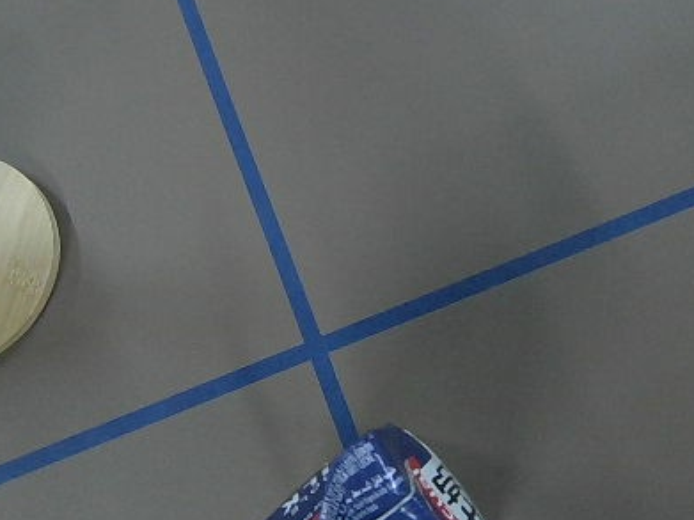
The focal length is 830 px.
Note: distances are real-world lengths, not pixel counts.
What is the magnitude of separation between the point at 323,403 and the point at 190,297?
0.096 metres

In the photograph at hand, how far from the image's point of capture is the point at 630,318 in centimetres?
43.8

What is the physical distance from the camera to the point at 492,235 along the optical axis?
45.5 centimetres

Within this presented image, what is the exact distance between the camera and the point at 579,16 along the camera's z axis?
0.480 m

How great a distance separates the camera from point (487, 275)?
45.1 cm

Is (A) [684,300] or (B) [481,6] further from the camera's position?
(B) [481,6]

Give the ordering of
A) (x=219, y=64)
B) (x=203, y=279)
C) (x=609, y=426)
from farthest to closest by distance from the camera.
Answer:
(x=219, y=64), (x=203, y=279), (x=609, y=426)

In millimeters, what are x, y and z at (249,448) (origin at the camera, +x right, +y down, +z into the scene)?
(-52, 100, 441)

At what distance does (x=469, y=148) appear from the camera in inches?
18.43

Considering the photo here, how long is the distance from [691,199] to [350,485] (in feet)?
0.966

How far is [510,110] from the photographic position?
1.544 ft

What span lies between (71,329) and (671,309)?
32.7cm

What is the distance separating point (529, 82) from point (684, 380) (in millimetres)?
184

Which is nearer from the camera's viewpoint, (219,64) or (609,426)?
(609,426)

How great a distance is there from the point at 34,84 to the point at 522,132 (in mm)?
295

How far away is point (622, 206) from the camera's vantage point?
45.2cm

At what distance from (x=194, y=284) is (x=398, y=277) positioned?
11.4 centimetres

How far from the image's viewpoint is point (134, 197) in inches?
18.88

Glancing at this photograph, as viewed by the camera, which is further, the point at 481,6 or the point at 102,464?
the point at 481,6

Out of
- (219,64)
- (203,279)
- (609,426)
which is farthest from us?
(219,64)

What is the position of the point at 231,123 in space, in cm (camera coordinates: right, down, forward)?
(-6.8, -8.1, 48.5)

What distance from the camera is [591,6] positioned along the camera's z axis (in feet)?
1.578

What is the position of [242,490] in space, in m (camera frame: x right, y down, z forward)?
(-0.055, 0.121, 0.437)
